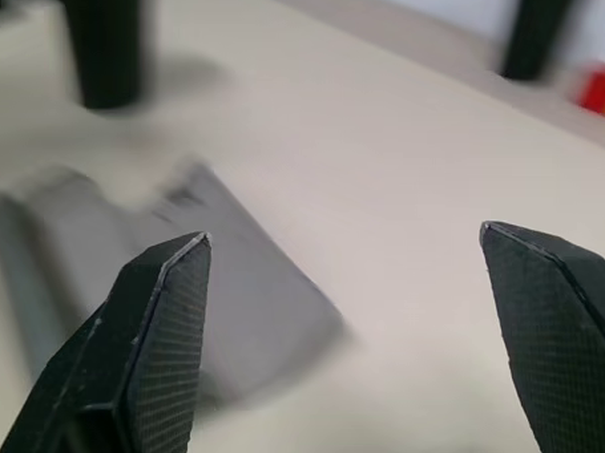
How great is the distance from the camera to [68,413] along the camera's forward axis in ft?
0.187

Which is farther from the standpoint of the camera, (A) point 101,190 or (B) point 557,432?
(A) point 101,190

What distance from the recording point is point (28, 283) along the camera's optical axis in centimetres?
24.1

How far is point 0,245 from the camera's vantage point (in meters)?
0.269

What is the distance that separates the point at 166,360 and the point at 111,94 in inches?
14.25

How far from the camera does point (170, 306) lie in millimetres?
76

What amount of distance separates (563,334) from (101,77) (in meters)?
0.379

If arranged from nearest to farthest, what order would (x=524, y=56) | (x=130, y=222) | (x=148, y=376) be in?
(x=148, y=376)
(x=130, y=222)
(x=524, y=56)

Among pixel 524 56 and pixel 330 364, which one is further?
pixel 524 56

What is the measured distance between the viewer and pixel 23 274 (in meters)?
0.246

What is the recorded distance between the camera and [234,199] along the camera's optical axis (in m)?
0.301

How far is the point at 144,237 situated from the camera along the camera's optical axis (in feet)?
0.925

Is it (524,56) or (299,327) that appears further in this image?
(524,56)

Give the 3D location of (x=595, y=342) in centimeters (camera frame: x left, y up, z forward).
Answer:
(-3.6, -1.4, 6.6)

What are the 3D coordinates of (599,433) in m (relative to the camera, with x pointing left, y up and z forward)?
(-0.037, -0.026, 0.065)

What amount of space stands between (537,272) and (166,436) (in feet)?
0.193

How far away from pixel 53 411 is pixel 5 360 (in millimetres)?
187

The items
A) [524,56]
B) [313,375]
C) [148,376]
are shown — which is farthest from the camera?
[524,56]

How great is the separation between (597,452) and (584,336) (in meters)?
0.014

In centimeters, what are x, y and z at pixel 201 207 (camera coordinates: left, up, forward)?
(5.7, 1.1, 30.0)

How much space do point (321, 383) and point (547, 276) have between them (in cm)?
16.1

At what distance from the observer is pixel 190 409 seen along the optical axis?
85 mm

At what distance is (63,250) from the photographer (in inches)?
10.13
